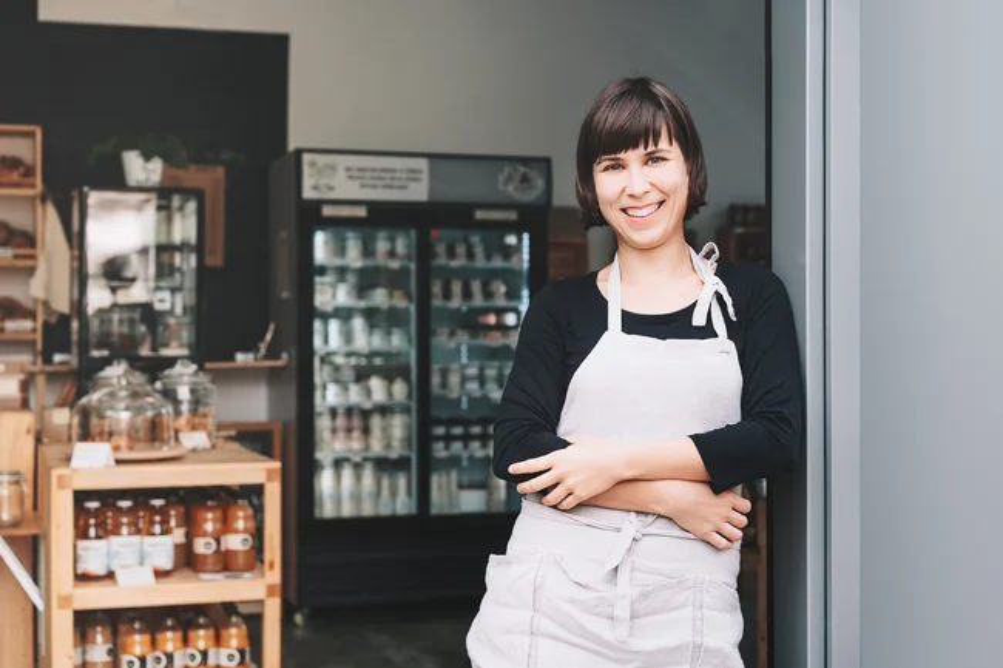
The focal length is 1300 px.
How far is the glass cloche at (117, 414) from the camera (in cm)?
391.6
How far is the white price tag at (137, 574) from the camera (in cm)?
356.3
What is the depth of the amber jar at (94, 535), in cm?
356.8
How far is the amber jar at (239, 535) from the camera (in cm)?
371.3
